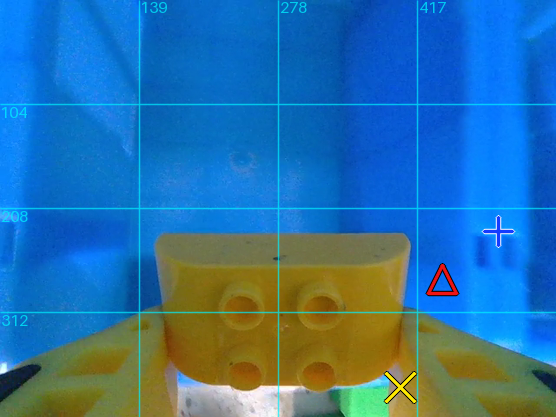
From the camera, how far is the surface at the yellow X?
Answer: about 7.8 cm
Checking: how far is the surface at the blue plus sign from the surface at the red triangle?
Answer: about 2.4 cm
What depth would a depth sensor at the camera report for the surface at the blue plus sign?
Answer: about 11.3 cm
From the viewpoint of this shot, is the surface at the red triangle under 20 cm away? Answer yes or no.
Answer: yes
